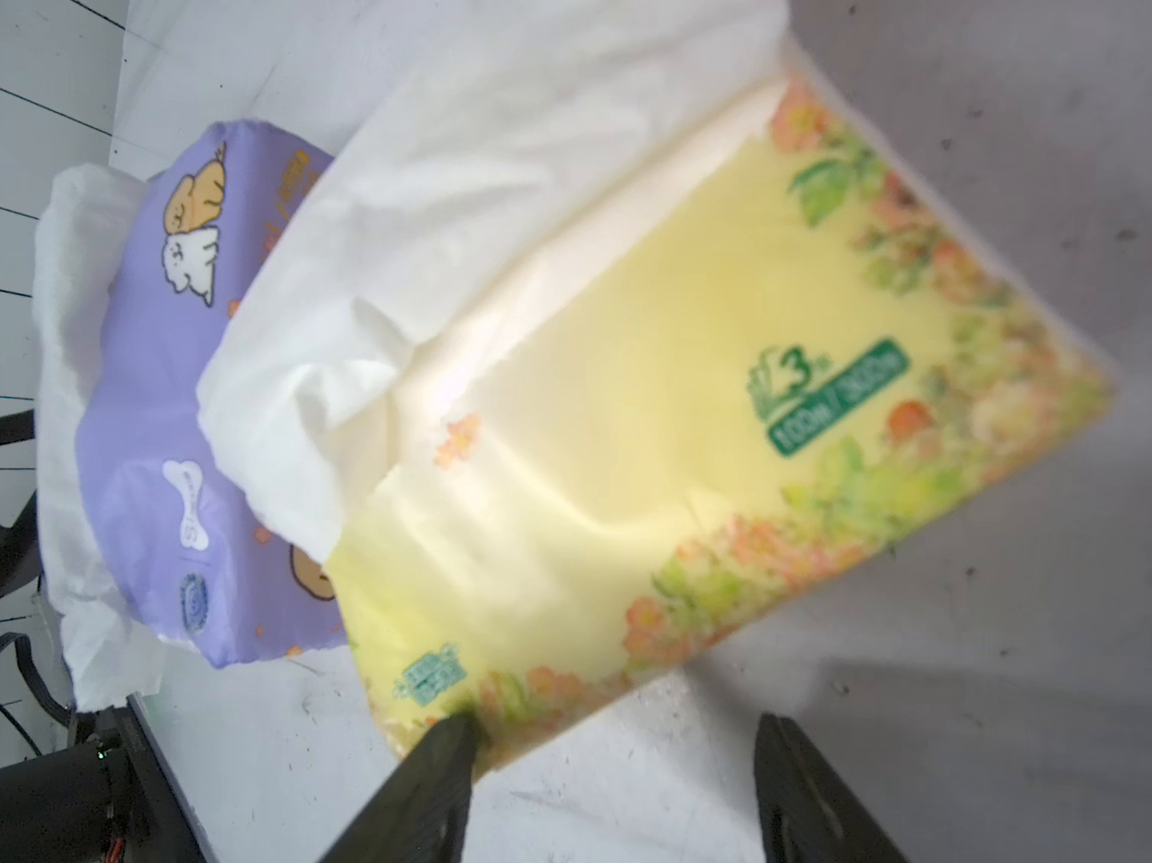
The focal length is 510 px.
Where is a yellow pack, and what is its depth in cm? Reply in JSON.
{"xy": [654, 442], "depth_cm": 7.4}
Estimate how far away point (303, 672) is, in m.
0.21
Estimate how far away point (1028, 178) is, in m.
0.09
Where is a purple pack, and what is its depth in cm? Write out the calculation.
Position in the image: (165, 442)
Edge pixels: (200, 138), (214, 666)
Apparent size = √((214 - 200)² + (666 - 138)²) = 528 px
Real size ≈ 12.9 cm
Depth = focal length · real size / apparent size = 510 · 12.9 / 528 = 12.5 cm
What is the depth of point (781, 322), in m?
0.07
